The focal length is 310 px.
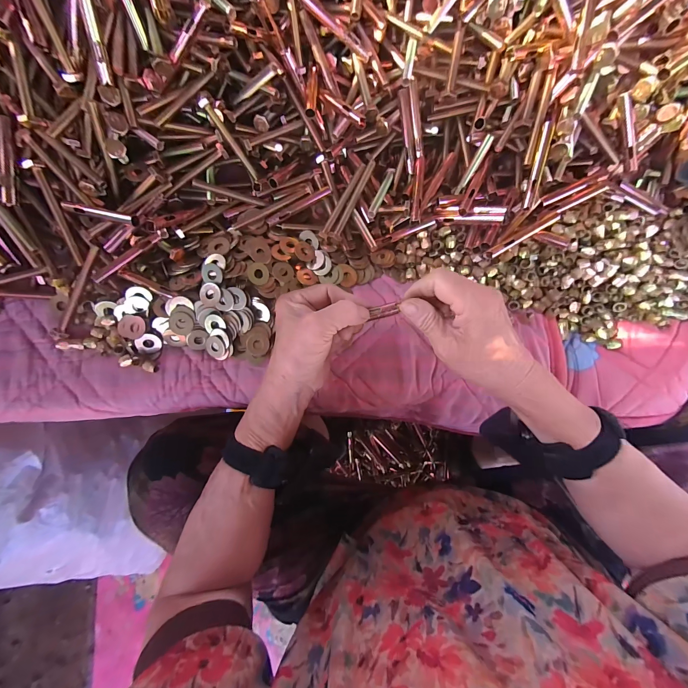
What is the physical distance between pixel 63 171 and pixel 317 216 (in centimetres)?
27.0

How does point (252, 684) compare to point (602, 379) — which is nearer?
point (252, 684)

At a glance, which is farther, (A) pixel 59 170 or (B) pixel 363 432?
(B) pixel 363 432

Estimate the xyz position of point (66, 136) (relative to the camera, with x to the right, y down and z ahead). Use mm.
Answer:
(-280, -210, 309)

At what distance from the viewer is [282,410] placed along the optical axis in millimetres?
266

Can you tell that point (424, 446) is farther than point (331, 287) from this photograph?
Yes

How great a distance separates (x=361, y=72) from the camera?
334 millimetres

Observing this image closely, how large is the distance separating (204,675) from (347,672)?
0.305 ft

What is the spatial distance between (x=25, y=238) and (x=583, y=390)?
2.090 feet

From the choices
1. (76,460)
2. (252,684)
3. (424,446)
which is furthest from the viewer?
(424,446)

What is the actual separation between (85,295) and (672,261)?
680 millimetres

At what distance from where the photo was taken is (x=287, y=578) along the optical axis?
0.34 meters

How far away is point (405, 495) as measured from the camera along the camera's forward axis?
1.329 feet

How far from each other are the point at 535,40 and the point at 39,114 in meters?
0.50

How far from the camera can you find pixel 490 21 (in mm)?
311

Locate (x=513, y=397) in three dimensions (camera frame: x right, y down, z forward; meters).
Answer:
(0.138, 0.043, 0.249)

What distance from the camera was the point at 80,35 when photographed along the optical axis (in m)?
0.27

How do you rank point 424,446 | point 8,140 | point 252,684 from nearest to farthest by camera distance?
point 252,684 → point 8,140 → point 424,446

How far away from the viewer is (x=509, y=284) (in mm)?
364

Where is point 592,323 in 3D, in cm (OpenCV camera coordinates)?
(30.1, -2.4, 37.0)

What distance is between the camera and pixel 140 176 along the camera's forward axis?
334 mm

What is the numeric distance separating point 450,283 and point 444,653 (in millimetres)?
259

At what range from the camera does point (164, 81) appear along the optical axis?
31.1cm
